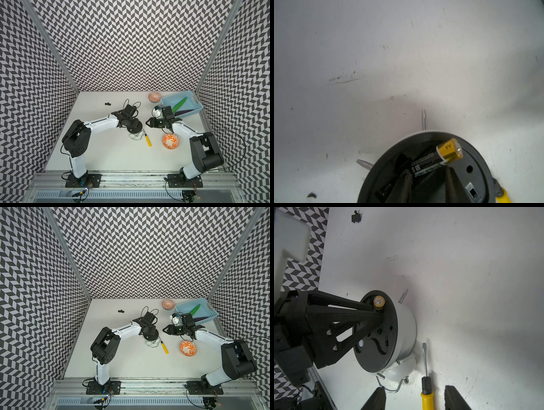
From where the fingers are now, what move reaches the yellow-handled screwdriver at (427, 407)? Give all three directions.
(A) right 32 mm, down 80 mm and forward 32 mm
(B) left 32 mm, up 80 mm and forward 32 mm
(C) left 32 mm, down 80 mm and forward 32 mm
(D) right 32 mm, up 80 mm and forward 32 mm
(A) right 32 mm, down 80 mm and forward 32 mm
